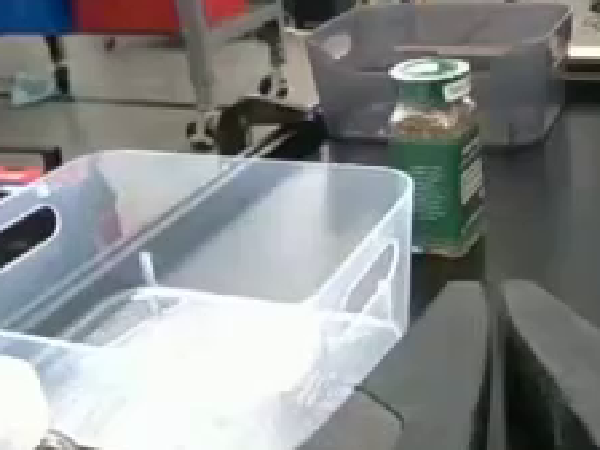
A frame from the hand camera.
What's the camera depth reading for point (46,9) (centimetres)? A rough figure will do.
353
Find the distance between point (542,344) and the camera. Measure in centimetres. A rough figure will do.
8
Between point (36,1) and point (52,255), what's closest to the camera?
point (52,255)
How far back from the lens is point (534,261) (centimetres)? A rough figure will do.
48
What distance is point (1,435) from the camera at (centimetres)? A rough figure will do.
23
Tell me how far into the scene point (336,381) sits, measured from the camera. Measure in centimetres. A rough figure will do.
36
